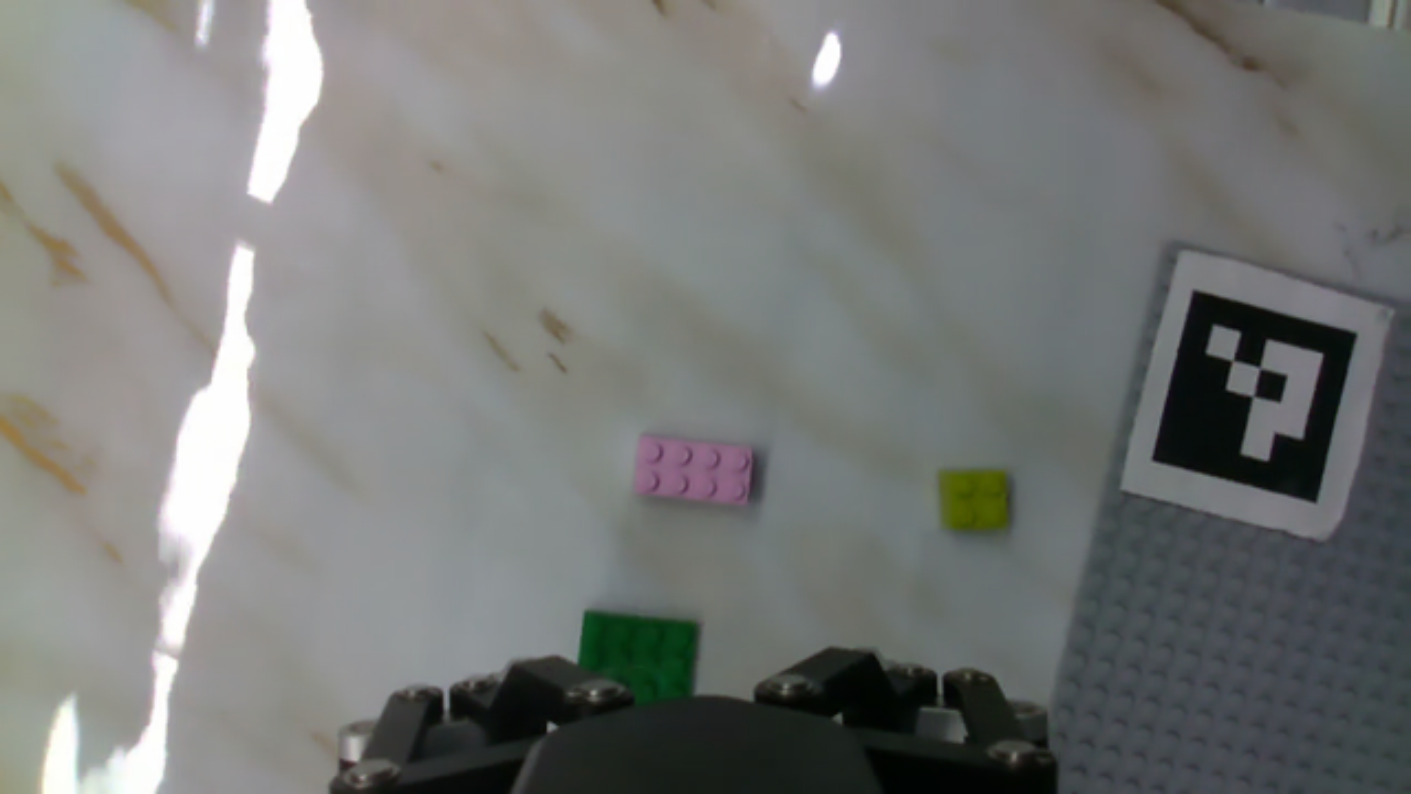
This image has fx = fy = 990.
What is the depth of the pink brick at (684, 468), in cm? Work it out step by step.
Physical size ≈ 3.1 cm
Endpoints: (638, 463), (750, 477)
Size in the image = √((750 - 638)² + (477 - 463)²) = 113 px
Depth = focal length · physical size / size in the image = 990 · 3.1 / 113 = 27.2 cm
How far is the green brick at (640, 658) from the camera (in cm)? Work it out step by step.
Physical size ≈ 3.1 cm
Endpoints: (581, 652), (692, 665)
Size in the image = √((692 - 581)² + (665 - 652)²) = 112 px
Depth = focal length · physical size / size in the image = 990 · 3.1 / 112 = 27.4 cm
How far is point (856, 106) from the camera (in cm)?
28.7
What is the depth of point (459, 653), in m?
0.282
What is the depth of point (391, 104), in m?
0.283
